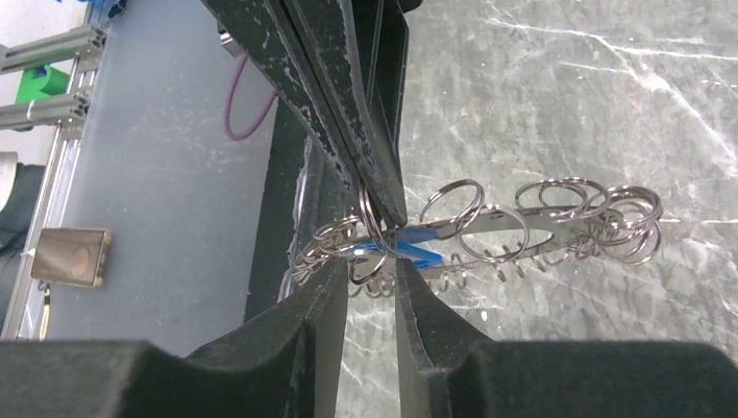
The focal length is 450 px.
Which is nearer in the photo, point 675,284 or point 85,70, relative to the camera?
point 675,284

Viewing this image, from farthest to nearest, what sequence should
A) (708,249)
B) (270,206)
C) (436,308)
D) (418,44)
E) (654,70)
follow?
(270,206)
(418,44)
(654,70)
(708,249)
(436,308)

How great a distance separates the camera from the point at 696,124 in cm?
33.5

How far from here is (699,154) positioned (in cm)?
33.0

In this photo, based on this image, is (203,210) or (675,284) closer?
(675,284)

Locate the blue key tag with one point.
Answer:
[424,259]

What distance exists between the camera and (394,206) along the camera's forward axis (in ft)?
0.46

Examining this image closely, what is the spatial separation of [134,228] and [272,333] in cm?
59.3

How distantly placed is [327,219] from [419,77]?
6.78 inches

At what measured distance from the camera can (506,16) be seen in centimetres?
43.0

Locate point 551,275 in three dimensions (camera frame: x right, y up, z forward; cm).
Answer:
(14.8, -5.4, 35.9)

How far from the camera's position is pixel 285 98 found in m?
0.13

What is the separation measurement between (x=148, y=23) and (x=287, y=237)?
1.493 feet

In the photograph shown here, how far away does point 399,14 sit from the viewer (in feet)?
0.54

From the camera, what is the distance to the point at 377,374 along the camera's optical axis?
16.05 inches

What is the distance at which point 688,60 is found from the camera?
34.8 cm

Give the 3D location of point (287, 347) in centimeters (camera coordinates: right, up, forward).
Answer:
(-1.3, -2.3, 7.5)

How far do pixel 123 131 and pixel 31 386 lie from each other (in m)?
0.72
